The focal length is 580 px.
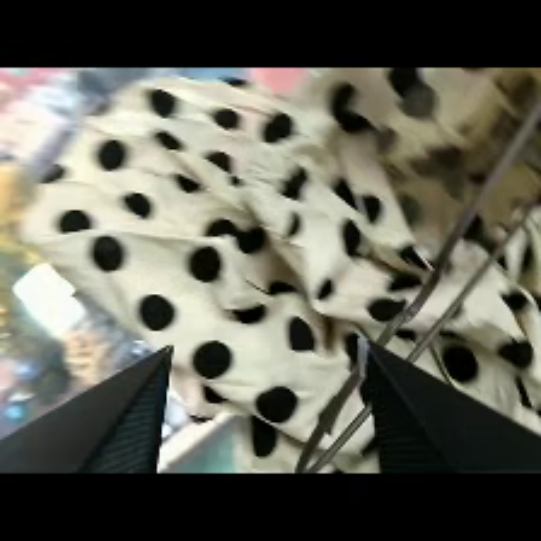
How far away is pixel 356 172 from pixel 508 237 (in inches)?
4.54

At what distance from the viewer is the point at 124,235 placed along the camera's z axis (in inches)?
14.65

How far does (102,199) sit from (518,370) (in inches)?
11.48

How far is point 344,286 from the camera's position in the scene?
371 millimetres

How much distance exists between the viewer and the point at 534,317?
14.55 inches

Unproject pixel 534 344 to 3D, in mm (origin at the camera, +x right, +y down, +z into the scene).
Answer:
(179, 41, 367)

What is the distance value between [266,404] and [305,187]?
144 millimetres

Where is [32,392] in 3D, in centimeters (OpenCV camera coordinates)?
(-12.6, 6.5, 33.3)

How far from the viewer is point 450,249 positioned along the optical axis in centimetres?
38.6

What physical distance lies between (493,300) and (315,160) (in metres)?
0.146

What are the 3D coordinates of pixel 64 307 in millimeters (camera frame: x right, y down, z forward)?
(-115, 17, 354)

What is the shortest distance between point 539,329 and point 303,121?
0.206 metres

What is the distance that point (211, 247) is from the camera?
38.8 cm

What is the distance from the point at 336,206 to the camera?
38.2 centimetres

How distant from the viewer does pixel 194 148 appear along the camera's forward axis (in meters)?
0.394

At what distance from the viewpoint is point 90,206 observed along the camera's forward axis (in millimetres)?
376

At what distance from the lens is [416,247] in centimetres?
39.3

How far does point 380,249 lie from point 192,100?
16.6 centimetres
